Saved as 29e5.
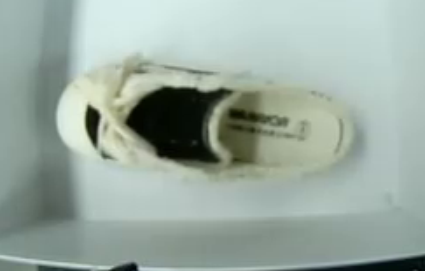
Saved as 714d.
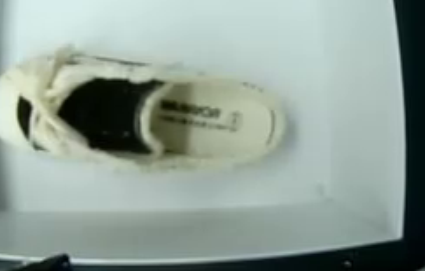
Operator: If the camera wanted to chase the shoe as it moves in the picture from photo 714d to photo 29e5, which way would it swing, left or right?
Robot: right
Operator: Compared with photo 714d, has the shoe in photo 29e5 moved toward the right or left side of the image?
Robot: right
